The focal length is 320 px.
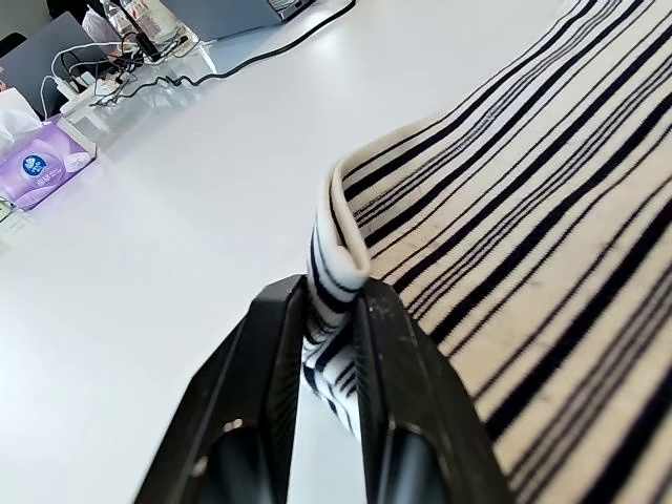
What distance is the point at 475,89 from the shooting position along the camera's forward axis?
171 mm

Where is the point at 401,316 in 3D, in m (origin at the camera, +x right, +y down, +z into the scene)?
(0.014, 0.010, 0.070)

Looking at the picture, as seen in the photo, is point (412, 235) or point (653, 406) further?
point (412, 235)

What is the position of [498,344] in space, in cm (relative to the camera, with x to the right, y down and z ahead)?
(4.8, 2.3, 9.6)

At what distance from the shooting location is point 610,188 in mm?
117

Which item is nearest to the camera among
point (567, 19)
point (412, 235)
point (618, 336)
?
point (618, 336)

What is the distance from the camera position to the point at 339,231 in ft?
0.299

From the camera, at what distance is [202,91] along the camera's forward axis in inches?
18.30

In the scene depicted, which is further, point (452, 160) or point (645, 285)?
point (452, 160)

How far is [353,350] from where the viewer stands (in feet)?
0.308

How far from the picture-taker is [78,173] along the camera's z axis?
476 millimetres

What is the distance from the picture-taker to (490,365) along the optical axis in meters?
0.094

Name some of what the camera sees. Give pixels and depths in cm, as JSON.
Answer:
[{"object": "purple tissue box", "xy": [48, 168], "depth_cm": 42.5}]

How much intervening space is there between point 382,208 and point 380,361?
9.0 cm

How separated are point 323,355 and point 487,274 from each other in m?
0.062

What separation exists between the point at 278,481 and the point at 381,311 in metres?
0.039

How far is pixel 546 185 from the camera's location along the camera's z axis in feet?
0.411

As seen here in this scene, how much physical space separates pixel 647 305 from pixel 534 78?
0.424 feet
